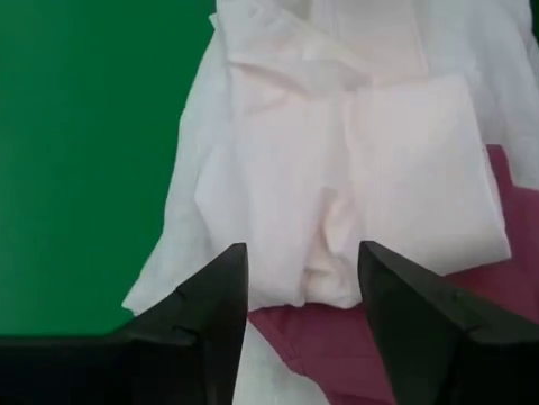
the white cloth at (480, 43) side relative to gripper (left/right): Right.
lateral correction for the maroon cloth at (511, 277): Right.
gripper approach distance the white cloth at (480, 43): 0.124 m.
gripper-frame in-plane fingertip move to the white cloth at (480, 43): 0.110 m right, 0.068 m up.
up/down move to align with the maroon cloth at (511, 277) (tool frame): 0.029 m down.
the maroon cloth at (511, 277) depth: 0.156 m.
